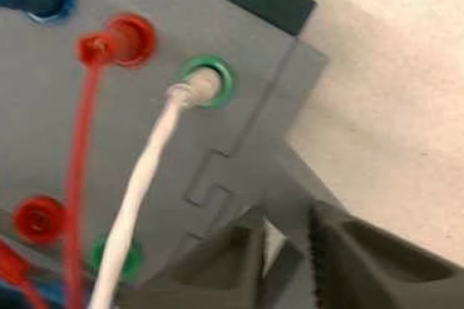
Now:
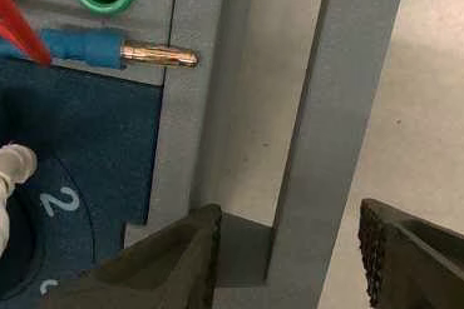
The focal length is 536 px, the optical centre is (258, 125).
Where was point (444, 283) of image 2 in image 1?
on the gripper
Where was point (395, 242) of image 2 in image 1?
on the gripper
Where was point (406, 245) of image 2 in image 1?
on the gripper
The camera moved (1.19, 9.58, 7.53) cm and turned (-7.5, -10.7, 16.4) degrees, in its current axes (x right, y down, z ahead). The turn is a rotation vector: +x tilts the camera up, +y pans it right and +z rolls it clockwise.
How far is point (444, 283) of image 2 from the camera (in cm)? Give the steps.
Match in image 1: it moves with the camera, so can't triangulate
Depth by eye: about 9.2 cm
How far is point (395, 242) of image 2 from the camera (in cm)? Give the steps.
Match in image 1: it moves with the camera, so can't triangulate
Depth by eye: about 11.4 cm
